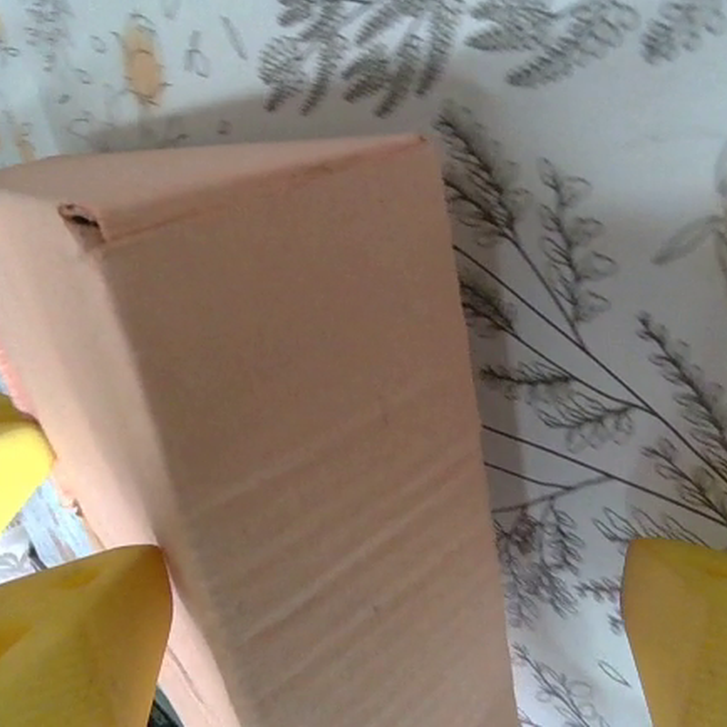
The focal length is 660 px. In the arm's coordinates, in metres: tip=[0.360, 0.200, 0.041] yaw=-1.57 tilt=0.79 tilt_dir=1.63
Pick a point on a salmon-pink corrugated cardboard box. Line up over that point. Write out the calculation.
Salmon-pink corrugated cardboard box: pixel (300, 426)
Spot straight below the gripper: (396, 573)
Gap right in the picture ≈ -0.008 m
Gap up in the picture ≈ 0.026 m
Picture right, in the arm's axes = (cos(yaw), sin(yaw)) = (cos(-1.57), sin(-1.57)) = (0.001, -1.000)
Picture up, in the arm's axes = (-sin(yaw), cos(yaw)) = (1.000, 0.001)
Move = gap right × picture right + gap up × picture up = -0.008 × (0.001, -1.000) + 0.026 × (1.000, 0.001) = (0.026, 0.008) m
Target = tip + move = (0.360, 0.200) + (0.026, 0.008) = (0.386, 0.208) m
Length of the move = √(0.026² + 0.008²) = 0.027 m
Lined up before moving (within 0.02 m)? 0.027 ≥ 0.02, so no
